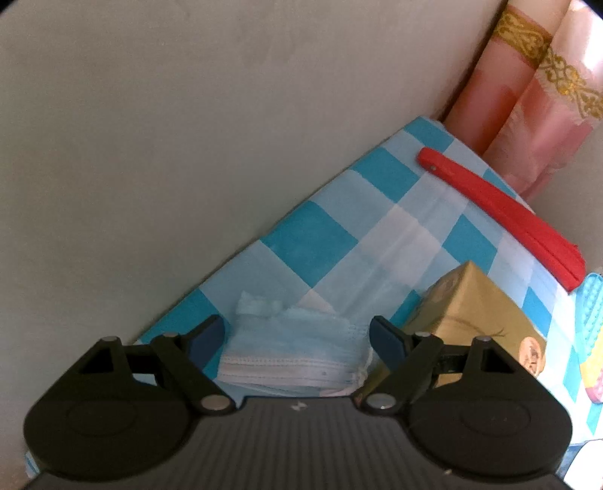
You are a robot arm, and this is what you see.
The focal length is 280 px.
What's the spatial distance between pixel [433, 317] and pixel [522, 303]? In meters, please. Reply in plain English.

Close to 0.17 meters.

What's the spatial distance between pixel [429, 144] and pixel [509, 218]? In meters, please. Reply in plain English.

Close to 0.13 meters.

What's the spatial distance between pixel [424, 343] and pixel [212, 67]? In meters, please. Reply in plain English.

Close to 0.12 meters.

Let me know how far beyond pixel [424, 343] pixel [509, 218] sits along the viewing direction. In meters, please. Reply in plain English.

Close to 0.16 meters.

Given pixel [429, 144] and pixel [522, 303], return the one closer to the camera. Reply in plain English.

Going with pixel [522, 303].

Say the depth of pixel [433, 317]. In meters, please. Reply in plain English.

It's about 0.14 meters away.

From where the camera is, is pixel [366, 101] the more distant one compared to pixel [212, 67]? Yes or no?

Yes

